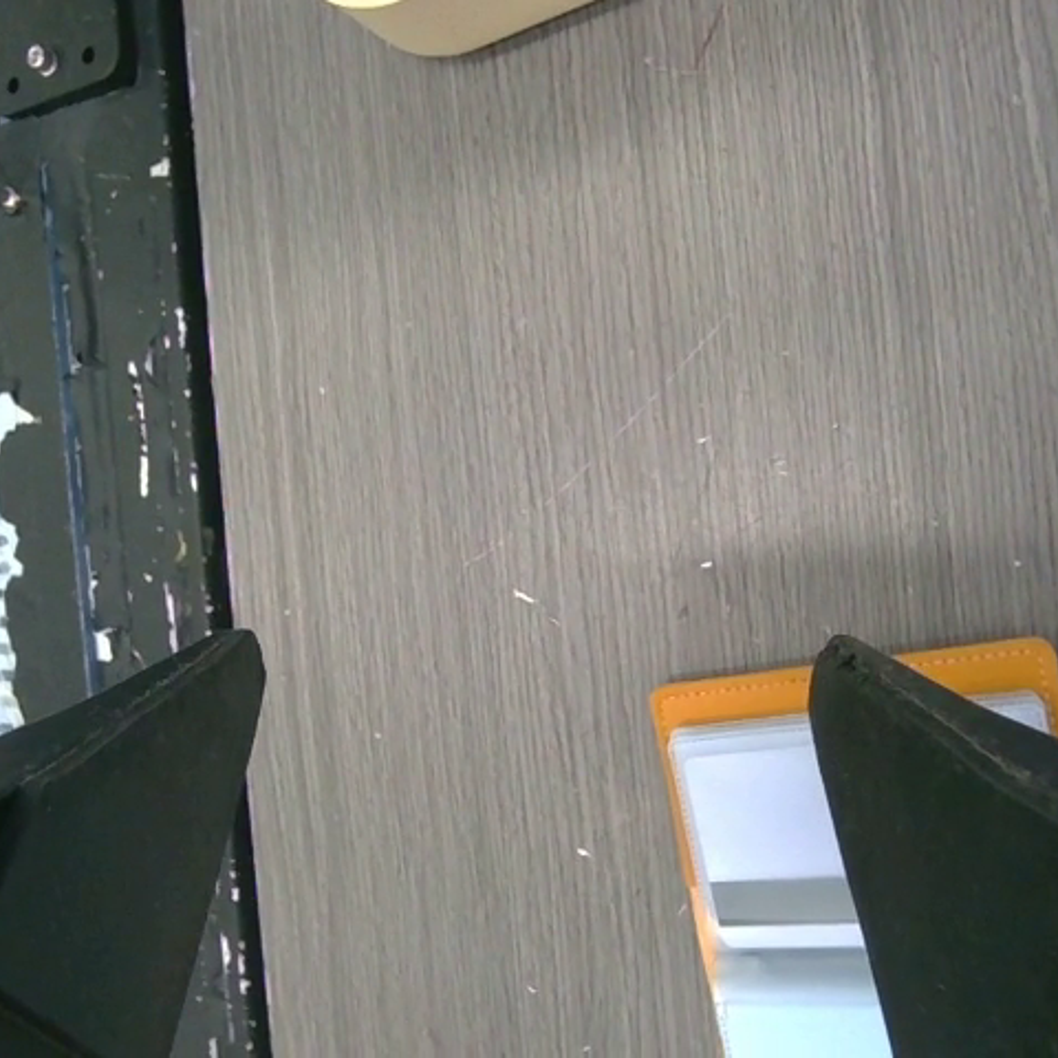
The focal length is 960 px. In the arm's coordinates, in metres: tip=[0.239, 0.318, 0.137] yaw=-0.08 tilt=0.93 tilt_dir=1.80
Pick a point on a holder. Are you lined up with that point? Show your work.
Holder: pixel (728, 702)
Where the gripper would land, going straight down: (706, 602)
Gap right in the picture: about 0.007 m
Gap up in the picture: about -0.027 m
Picture right, in the arm's axes = (cos(yaw), sin(yaw)) = (cos(-0.08), sin(-0.08)) = (0.997, -0.080)
Picture up, in the arm's axes = (-sin(yaw), cos(yaw)) = (0.080, 0.997)
Move = gap right * picture right + gap up * picture up = 0.007 * (0.997, -0.080) + (-0.027) * (0.080, 0.997) = (0.005, -0.027) m
Goal = tip + move = (0.239, 0.318) + (0.005, -0.027) = (0.244, 0.291) m
Distance to move = sqrt(0.005^2 + (-0.027)^2) = 0.027 m
Lined up (within 0.02 m)? 0.027 >= 0.02, so no
